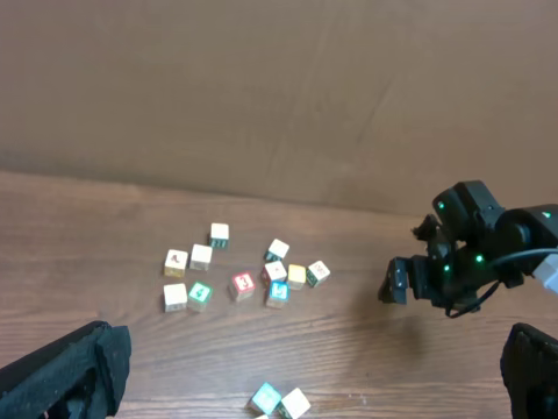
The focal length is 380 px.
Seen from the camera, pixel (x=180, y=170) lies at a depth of 0.728 m.
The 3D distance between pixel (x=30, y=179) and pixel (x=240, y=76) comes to 0.407 m.
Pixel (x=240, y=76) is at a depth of 0.589 m.
